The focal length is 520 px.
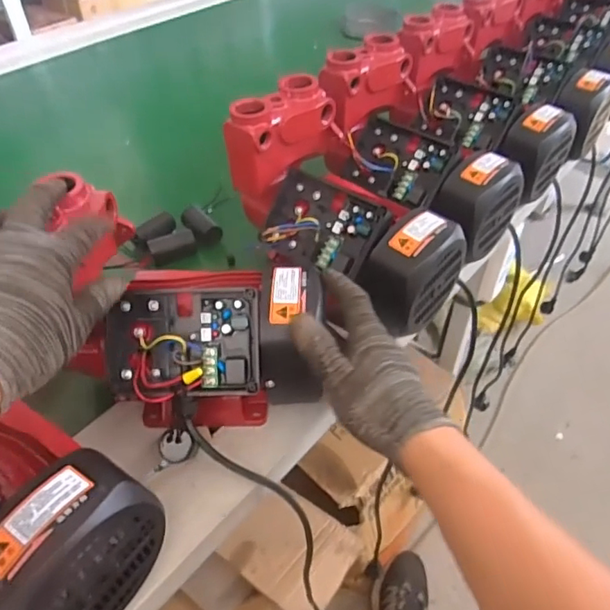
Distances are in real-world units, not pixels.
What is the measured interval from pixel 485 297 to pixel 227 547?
0.643 metres

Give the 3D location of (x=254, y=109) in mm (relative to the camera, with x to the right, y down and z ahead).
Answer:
(-50, -191, 510)

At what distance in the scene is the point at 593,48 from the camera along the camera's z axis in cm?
83.0

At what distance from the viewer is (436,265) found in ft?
1.621

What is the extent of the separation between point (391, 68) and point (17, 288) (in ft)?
1.623

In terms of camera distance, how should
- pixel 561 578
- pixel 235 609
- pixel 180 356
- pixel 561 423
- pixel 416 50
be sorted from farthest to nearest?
pixel 561 423, pixel 235 609, pixel 416 50, pixel 180 356, pixel 561 578

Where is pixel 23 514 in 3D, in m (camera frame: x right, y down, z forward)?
(-0.169, 0.126, 0.313)

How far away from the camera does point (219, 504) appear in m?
0.447

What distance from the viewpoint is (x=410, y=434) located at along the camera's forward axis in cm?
36.0

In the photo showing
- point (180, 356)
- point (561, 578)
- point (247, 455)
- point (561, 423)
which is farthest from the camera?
point (561, 423)

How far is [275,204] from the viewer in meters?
0.558

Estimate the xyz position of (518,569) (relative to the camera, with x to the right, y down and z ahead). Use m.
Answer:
(0.129, 0.160, 0.316)

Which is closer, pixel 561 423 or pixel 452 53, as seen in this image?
pixel 452 53

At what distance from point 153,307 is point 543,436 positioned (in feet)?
3.998

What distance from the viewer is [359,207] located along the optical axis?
0.505 meters

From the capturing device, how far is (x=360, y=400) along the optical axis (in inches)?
14.86

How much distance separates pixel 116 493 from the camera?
13.23 inches

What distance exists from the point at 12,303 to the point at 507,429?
4.262 ft

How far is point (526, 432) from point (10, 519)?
129.8 centimetres

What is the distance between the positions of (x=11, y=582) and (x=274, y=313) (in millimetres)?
247

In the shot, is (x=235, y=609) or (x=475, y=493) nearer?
(x=475, y=493)

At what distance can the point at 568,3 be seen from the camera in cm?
95.5

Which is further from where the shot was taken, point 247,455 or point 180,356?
point 247,455
